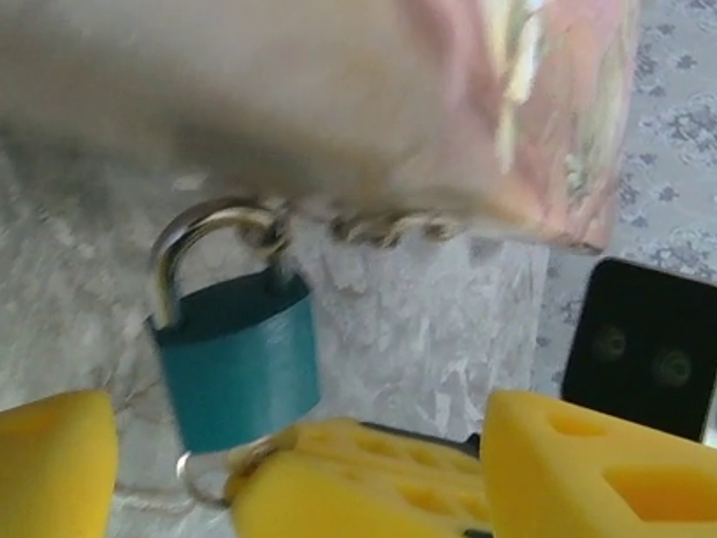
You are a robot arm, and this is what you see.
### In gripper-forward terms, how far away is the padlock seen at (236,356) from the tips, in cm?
1.4 centimeters

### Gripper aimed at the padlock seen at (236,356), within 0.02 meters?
yes

